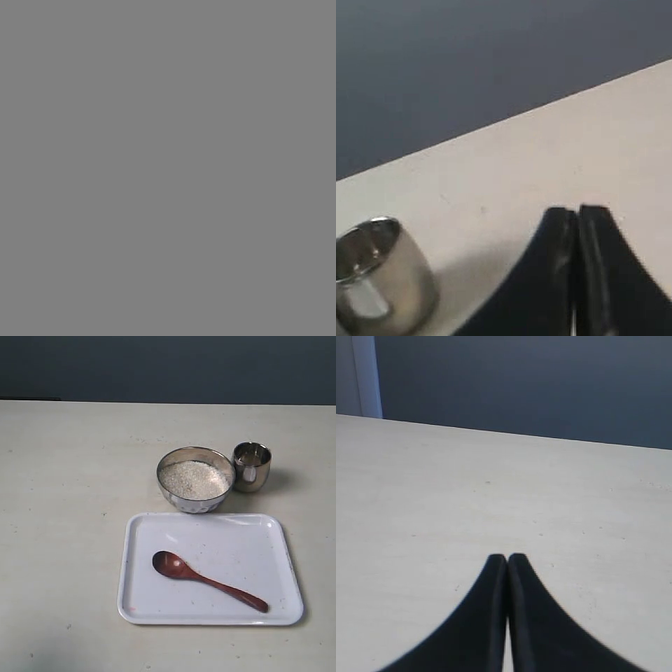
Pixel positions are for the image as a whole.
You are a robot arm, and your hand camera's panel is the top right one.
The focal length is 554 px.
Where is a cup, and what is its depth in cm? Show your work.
Location: (378, 281)
Opposite edges: (348, 233), (407, 335)
Size in the image = √((407 − 348)² + (335 − 233)²) = 118 px
Real size ≈ 9.3 cm
Distance from the camera = focal length × real size / size in the image = 554 × 9.3 / 118 = 43.7 cm
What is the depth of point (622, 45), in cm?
95.6
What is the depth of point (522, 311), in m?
0.076
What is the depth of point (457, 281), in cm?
45.5
